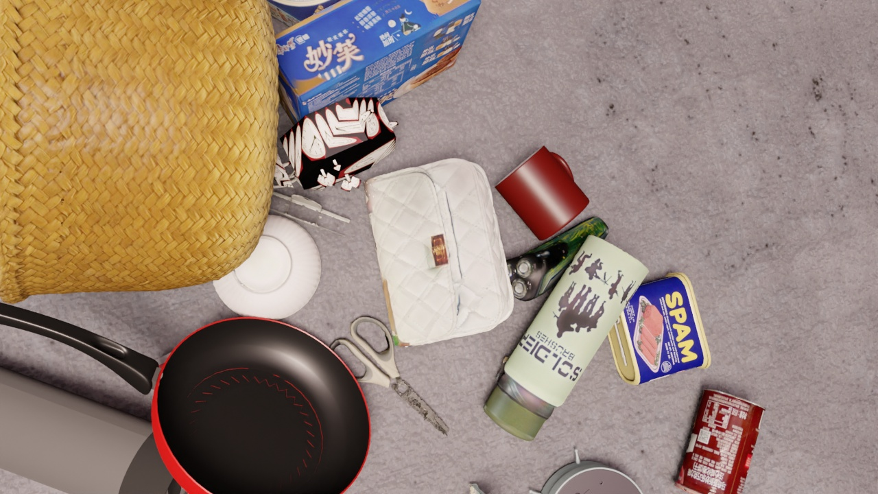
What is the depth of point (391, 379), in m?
0.70
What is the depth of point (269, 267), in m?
0.64
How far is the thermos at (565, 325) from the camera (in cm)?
69.5
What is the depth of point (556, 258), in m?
0.70
